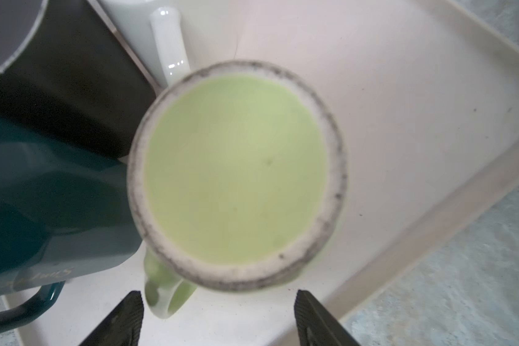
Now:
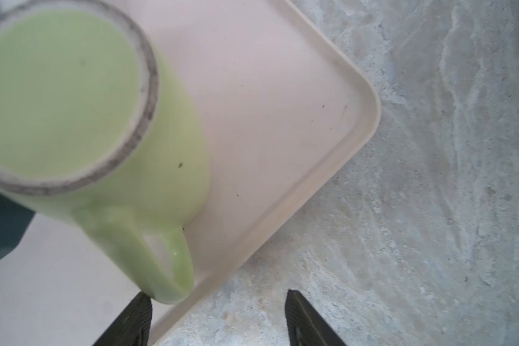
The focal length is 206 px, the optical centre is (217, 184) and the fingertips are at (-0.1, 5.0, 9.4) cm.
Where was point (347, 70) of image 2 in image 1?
[514, 64]
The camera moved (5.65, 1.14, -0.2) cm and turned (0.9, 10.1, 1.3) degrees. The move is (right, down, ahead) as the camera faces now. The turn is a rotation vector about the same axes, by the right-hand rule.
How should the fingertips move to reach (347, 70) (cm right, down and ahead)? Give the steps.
In image 1: (514, 64)
Lens distortion: small
With the camera's turn undone = (514, 64) rotated by (-0.9, -10.1, -1.3) degrees = (420, 86)
Shift in x = 420 − 347 = 73 px
Pixels from centre = 420 − 217 = 203 px
Depth = (focal length × move right − pixels from centre × move ahead) ÷ shift = (206 × 5.65 − 203 × (-0.2)) ÷ 73 = (1163.9 − (-40.6)) ÷ 73 = 1204.5 ÷ 73 = 16.5 cm
Right of the camera ≈ 10.4 cm
Down from the camera ≈ -8.6 cm
From the fingertips = (right, down, depth) − fingertips = (10.4, -8.6, 16.5) − (-0.1, 5.0, 9.4) = (10.5, -13.6, 7.1) cm
Between the fingers? no
